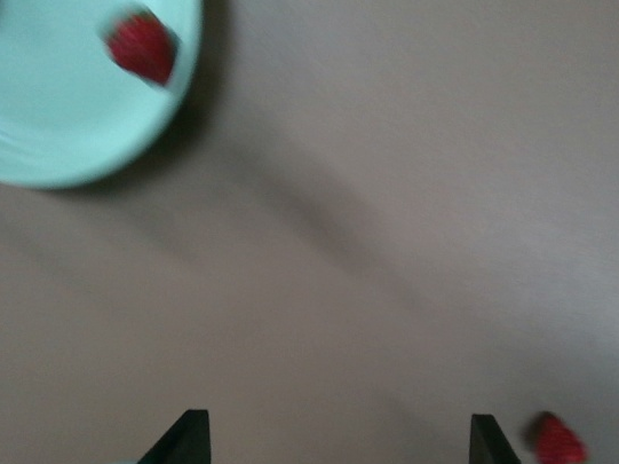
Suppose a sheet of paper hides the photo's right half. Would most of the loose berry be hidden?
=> Yes
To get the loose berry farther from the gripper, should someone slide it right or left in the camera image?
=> Right
